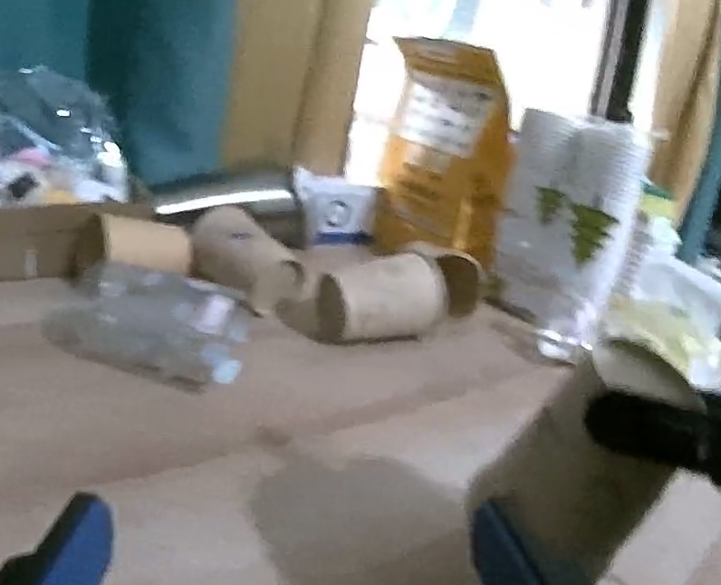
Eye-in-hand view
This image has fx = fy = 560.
Operator: what is distance between pixel (397, 25) and the cup near (581, 474)
(in cm)
Robot: 172.5 centimetres
Operator: Does the gap between the lens and the cup near (581, 474) exceed 6.9 centimetres? True or false?
Robot: True
Operator: So which is further, pixel (31, 315) or pixel (250, 251)?
Robot: Pixel (250, 251)
Operator: Between pixel (397, 25) and pixel (189, 239), what's closest to the camera?
Robot: Pixel (189, 239)
Operator: I need to know if pixel (1, 196) is closer than 64 centimetres to the camera. True or false?
Robot: True
